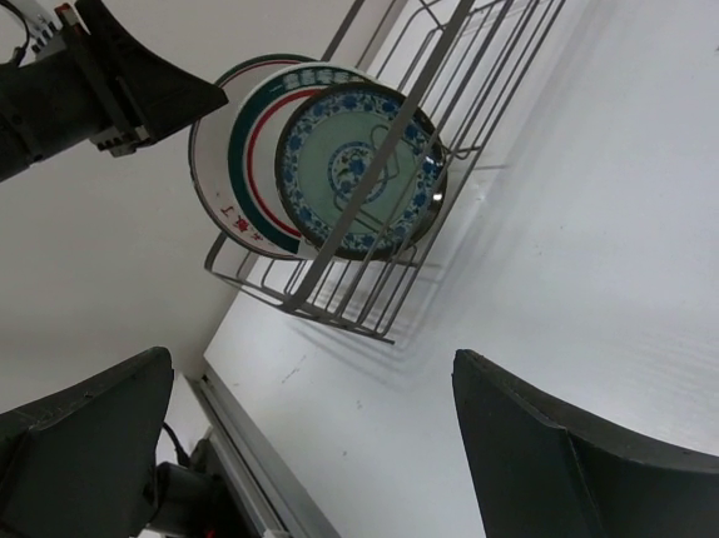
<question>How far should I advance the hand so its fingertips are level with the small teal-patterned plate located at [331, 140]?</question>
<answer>0.292 meters</answer>
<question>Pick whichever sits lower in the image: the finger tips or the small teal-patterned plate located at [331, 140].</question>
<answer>the finger tips</answer>
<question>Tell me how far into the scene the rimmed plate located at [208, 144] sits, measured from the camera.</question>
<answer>0.463 meters</answer>
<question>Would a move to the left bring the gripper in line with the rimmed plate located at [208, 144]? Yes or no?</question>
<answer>yes</answer>
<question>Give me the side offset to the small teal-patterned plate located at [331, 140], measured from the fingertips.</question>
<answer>right by 0.006 meters</answer>
